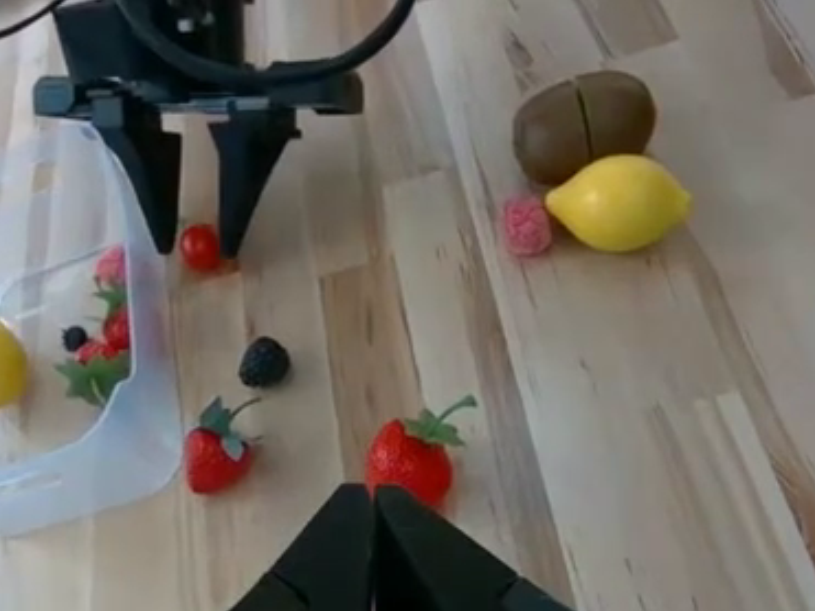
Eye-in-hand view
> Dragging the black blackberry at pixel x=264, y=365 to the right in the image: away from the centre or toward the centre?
Toward the centre.
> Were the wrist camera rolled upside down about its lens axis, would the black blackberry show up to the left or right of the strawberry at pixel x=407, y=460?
Right.
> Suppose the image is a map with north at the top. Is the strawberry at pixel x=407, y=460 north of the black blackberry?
No.
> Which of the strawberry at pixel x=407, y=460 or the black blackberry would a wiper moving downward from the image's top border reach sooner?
The black blackberry.
